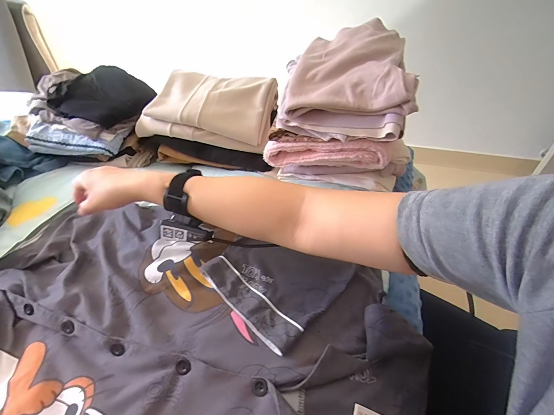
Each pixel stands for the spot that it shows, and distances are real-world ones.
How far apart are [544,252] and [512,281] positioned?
32mm

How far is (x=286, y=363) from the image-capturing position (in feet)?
1.01

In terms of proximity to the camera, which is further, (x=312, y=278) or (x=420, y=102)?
(x=420, y=102)

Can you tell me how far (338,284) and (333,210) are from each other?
0.14 m

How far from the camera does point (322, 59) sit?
52.0 centimetres

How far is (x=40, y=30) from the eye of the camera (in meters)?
1.62

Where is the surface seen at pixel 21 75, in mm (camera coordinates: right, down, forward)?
(-1559, -805, 1637)

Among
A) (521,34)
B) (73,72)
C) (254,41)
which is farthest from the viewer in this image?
(254,41)

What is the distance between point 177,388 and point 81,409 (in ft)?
0.33

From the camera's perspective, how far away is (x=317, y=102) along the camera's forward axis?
0.44 m

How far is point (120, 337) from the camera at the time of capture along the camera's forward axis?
0.34 metres

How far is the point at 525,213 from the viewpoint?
0.576 feet

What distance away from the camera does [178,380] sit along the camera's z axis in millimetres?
303

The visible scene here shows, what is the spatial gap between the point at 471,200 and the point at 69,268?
503 mm

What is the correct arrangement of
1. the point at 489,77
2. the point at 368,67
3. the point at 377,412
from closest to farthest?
the point at 377,412 → the point at 368,67 → the point at 489,77

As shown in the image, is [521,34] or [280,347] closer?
[280,347]

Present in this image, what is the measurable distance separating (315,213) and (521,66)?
1.13 metres

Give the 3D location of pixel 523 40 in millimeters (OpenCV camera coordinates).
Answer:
(745, -505, 810)

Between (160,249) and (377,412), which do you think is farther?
(160,249)

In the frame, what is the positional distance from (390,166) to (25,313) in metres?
0.63

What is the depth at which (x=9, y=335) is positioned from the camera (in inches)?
13.71

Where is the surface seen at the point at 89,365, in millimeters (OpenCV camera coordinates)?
(-224, 189, 320)

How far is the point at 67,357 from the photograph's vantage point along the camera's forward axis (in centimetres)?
32.4
